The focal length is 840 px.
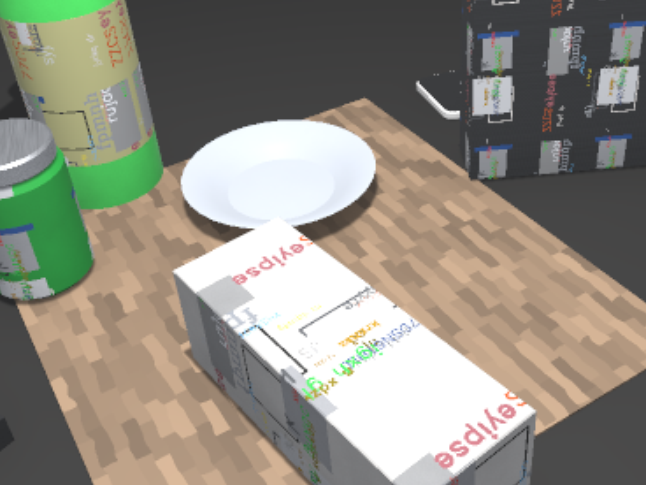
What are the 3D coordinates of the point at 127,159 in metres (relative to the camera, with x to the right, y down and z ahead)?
(-0.148, -0.064, 0.650)

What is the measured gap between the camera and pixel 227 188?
2.182 ft

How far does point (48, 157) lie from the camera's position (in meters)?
0.54

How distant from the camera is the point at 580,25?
1.885ft

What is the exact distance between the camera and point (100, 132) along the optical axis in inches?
24.67

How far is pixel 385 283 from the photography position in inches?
22.38

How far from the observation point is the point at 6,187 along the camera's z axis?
1.737ft

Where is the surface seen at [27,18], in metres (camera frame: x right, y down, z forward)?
(-0.197, -0.150, 0.569)

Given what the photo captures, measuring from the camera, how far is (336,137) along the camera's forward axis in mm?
687

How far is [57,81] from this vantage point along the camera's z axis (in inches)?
23.50

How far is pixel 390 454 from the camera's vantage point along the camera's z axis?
1.223 ft
